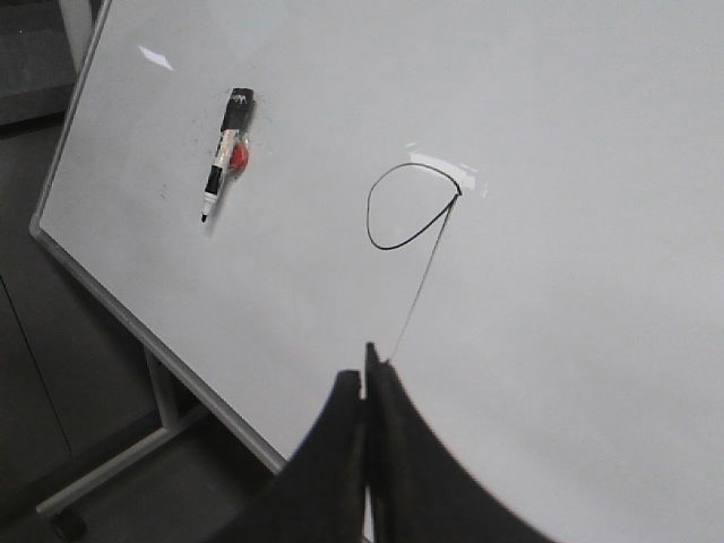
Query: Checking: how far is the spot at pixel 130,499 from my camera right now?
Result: 47.0 inches
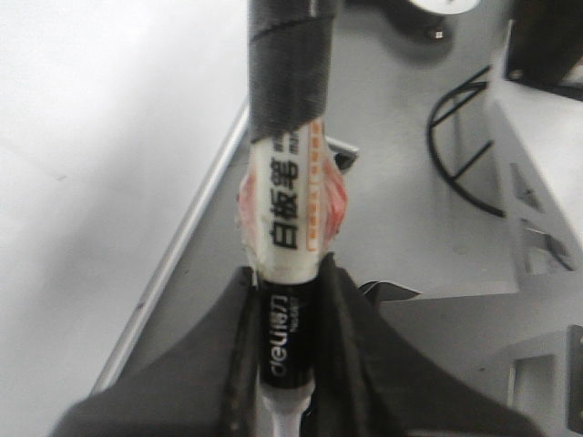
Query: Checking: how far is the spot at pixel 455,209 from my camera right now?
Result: 52.0 inches
